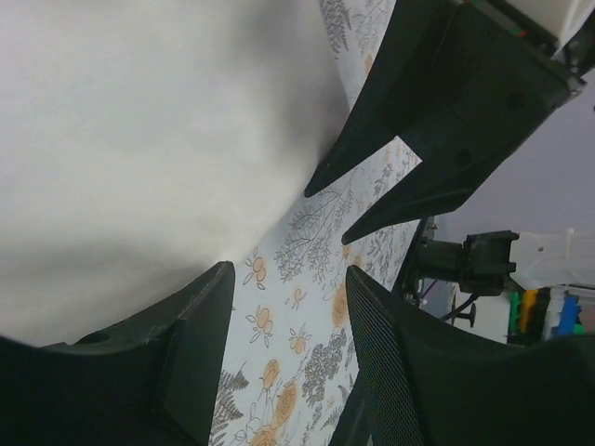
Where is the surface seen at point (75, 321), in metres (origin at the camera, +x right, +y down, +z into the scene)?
(-0.078, 0.034, 0.131)

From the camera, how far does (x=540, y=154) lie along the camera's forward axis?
0.68 metres

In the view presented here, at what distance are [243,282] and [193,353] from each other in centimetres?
12.1

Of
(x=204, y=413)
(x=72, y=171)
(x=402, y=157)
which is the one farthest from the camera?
(x=402, y=157)

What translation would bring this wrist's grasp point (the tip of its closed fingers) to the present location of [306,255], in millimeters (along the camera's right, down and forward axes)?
(13, 4, 125)

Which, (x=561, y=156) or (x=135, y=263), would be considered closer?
(x=135, y=263)

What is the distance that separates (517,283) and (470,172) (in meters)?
0.38

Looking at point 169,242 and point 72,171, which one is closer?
point 72,171

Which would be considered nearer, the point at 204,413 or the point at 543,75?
the point at 204,413

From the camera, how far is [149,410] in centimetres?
6.5

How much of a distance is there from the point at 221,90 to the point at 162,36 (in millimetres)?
39

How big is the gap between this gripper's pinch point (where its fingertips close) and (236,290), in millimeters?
69

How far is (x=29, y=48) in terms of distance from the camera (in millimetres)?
111

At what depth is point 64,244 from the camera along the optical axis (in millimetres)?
125

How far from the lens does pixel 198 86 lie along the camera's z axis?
0.17 m

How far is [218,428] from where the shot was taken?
0.672 feet

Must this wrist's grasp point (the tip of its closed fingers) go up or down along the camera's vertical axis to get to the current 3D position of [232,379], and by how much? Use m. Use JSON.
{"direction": "down", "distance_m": 0.072}

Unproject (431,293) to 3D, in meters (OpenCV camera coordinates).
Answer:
(0.275, 0.129, 0.705)

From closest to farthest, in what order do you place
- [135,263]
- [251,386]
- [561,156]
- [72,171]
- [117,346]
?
[117,346] → [72,171] → [135,263] → [251,386] → [561,156]

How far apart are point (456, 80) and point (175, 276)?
0.17 m

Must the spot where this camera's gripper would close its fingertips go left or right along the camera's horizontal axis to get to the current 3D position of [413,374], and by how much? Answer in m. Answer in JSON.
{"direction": "right", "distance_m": 0.023}

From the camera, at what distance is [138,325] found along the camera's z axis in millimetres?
83

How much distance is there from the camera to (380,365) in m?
0.09

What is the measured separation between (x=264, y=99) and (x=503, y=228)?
764 millimetres

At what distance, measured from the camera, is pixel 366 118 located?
19.5 centimetres

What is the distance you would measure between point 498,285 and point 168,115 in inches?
19.36

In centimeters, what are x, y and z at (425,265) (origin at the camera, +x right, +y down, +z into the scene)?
(20.8, 6.0, 56.1)
